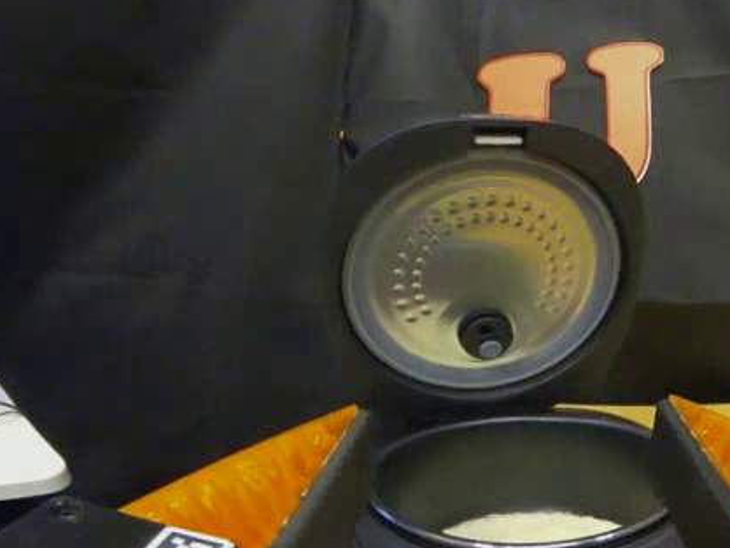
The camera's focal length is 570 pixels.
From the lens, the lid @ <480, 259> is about 0.360 m away.
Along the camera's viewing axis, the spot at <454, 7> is 0.889 m out.
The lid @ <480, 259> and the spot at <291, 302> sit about 0.659 m from each other.
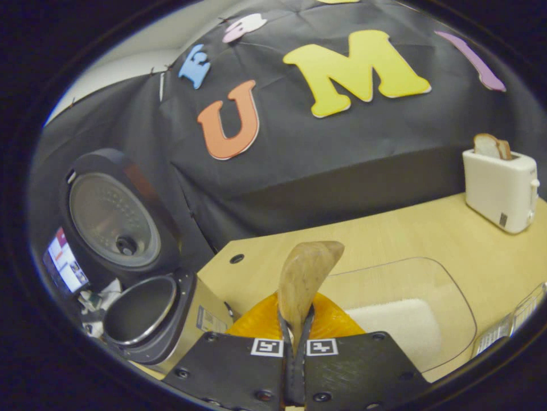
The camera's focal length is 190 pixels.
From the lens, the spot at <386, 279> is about 0.250 m away.
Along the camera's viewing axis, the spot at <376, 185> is 0.477 m out.
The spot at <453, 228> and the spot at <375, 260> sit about 0.220 m from each other.
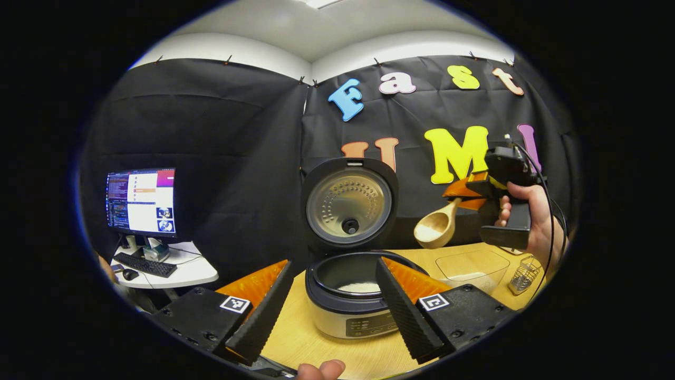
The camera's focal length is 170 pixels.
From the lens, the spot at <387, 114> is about 0.775 m away.
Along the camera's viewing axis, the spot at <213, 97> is 0.570 m out.
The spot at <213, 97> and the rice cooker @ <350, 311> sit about 1.075 m from each other.
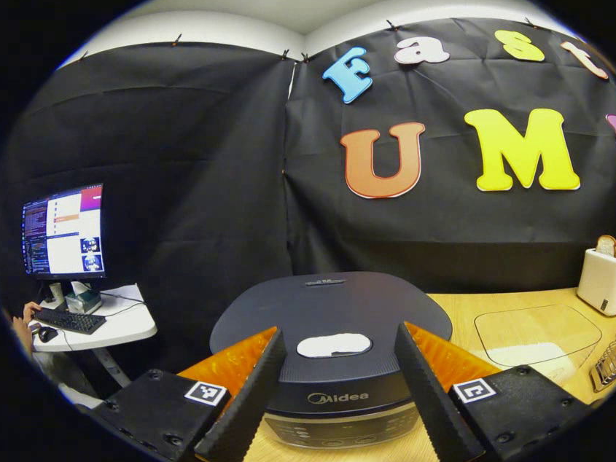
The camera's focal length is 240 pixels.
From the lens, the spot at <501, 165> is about 0.435 m away.
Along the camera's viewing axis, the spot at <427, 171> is 0.599 m out.
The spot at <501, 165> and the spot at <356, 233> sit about 0.507 m from each other.
